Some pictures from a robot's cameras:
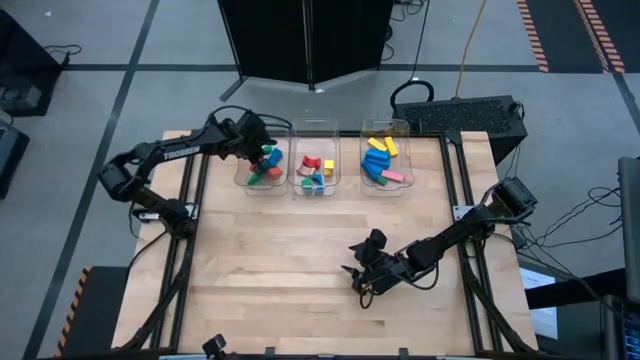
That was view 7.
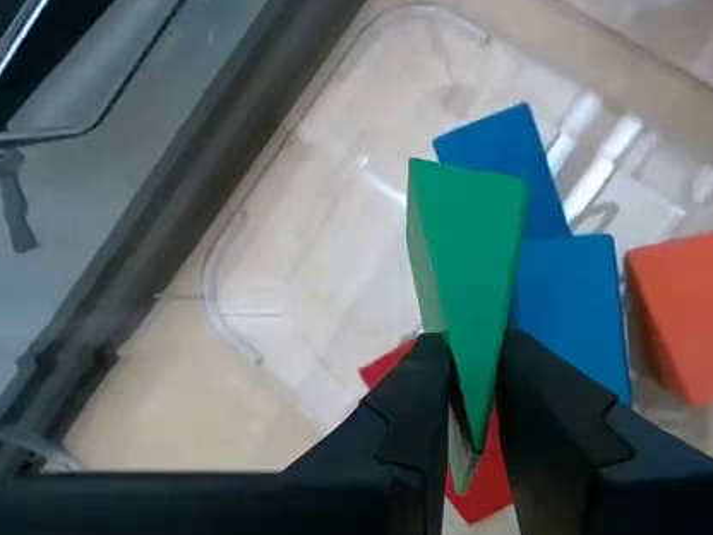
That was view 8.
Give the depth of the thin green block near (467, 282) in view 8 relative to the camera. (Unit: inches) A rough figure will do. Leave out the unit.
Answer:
4
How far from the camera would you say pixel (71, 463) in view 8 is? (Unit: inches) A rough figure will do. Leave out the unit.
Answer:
9
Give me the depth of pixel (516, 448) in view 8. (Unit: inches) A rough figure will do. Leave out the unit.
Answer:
3
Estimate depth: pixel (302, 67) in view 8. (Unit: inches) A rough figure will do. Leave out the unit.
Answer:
8
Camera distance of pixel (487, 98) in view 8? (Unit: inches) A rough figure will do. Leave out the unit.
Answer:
8
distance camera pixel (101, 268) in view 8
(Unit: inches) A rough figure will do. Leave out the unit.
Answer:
8
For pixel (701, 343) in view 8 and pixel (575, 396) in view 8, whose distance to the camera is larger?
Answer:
pixel (701, 343) in view 8
